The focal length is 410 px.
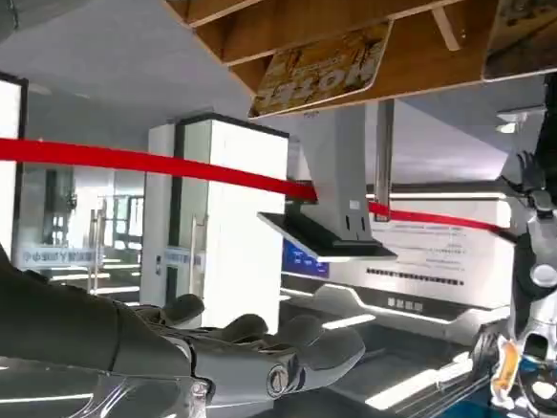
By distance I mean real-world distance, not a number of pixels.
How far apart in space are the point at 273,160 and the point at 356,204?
2660 millimetres

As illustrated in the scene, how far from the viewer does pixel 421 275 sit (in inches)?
307.56

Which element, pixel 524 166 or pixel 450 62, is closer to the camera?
pixel 450 62

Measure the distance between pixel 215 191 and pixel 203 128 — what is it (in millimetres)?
577

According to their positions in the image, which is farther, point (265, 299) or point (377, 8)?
point (265, 299)

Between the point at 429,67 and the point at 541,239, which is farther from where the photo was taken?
the point at 541,239

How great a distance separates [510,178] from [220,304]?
2.476 metres

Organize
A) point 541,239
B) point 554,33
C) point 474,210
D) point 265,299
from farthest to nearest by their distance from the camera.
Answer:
point 474,210, point 265,299, point 541,239, point 554,33

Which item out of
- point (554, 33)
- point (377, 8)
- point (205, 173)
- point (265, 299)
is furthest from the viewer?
point (265, 299)

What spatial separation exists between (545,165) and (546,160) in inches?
0.93

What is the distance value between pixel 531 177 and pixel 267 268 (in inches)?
103.37

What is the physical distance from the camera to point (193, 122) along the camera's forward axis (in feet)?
12.238

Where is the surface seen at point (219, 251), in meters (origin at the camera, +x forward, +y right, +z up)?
(3.517, -0.512, -0.361)

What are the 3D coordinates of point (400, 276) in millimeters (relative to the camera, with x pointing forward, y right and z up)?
(8089, 2332, -1310)

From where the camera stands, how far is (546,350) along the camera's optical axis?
1611 millimetres

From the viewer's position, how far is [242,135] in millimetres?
3762

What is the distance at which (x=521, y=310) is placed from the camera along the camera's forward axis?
5.515ft

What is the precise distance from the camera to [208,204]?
3453 mm

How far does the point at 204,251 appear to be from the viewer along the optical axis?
11.308 feet

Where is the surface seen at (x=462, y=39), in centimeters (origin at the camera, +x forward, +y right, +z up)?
(16.4, 7.0, 6.4)

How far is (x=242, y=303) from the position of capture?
3722mm

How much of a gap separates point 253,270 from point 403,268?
16.414 feet

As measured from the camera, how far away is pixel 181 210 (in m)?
3.780
